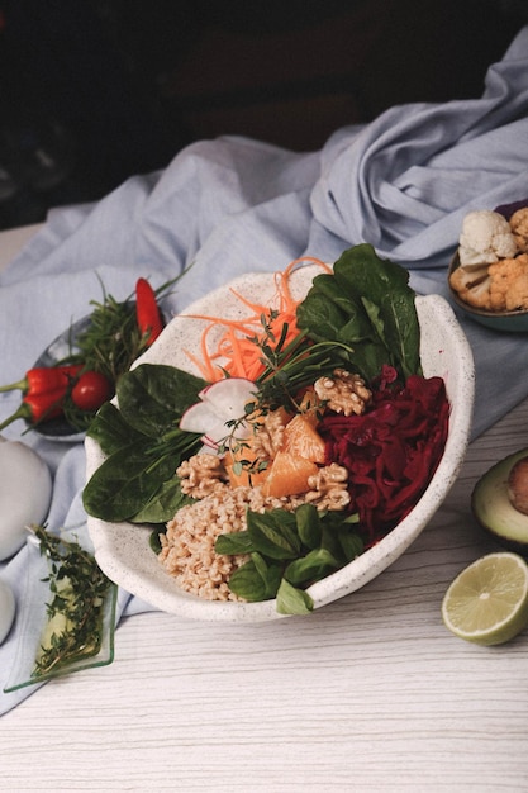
Question: Is the shredded carrot more remote from the camera than the grated red beetroot? Answer in JSON.
Answer: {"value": true}

Question: What distance separates the spot at [446, 179] from the camera (inches)? Answer in JSON.
Answer: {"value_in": 38.7}

Question: Compute the depth of the radish slice located at [220, 411] in camera coordinates. [inches] Answer in JSON.
Answer: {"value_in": 32.9}

Question: camera to the spot at [142, 678] distance pls
[inches] Answer in JSON.
Answer: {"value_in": 32.3}

Question: which of the thyme sprig located at [70, 603] and the spot at [6, 357] does the camera see from farther away
Answer in JSON.
Answer: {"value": "spot at [6, 357]"}

Question: What's the z-distance of the spot at [357, 194] from the camera (inches)? Answer in JSON.
Answer: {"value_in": 39.0}

